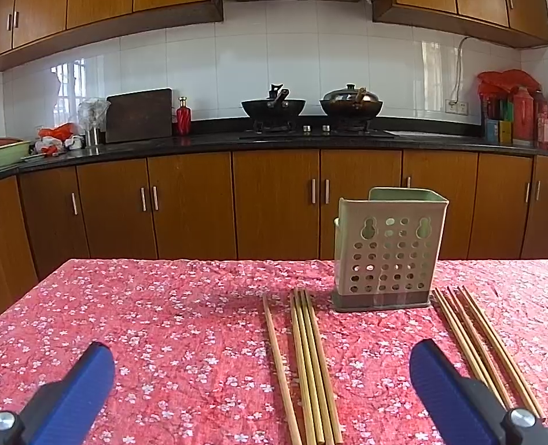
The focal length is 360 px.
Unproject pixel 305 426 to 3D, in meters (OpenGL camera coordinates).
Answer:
(0.027, -0.166, -0.255)

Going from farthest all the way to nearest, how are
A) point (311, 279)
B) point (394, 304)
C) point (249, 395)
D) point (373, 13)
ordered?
point (373, 13) → point (311, 279) → point (394, 304) → point (249, 395)

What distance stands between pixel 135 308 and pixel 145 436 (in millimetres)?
225

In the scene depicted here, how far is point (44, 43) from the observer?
157.3cm

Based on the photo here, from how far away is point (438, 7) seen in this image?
4.916 feet

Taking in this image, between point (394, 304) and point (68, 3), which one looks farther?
point (68, 3)

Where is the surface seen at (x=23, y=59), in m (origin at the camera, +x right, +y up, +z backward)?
(-1.655, 1.131, -1.762)

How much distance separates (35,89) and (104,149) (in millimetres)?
977

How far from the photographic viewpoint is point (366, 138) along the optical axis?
60.40 inches

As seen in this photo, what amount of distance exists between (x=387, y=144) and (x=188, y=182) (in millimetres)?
901

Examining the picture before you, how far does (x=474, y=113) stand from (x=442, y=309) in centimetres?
210.3

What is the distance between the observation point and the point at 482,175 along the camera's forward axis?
5.074ft

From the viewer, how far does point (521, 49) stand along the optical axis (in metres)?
1.85

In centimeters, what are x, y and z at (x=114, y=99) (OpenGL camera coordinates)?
(-95.2, 75.8, -191.3)

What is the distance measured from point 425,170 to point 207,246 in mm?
1080

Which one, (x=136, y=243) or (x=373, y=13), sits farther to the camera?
(x=373, y=13)

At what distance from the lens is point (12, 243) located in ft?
4.78

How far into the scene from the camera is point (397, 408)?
0.27m

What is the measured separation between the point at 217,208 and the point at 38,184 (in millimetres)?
961

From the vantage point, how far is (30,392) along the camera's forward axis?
0.27 meters

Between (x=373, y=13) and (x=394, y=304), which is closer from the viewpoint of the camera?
(x=394, y=304)

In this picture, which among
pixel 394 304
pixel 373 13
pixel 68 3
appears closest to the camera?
pixel 394 304

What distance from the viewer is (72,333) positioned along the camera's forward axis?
1.228ft
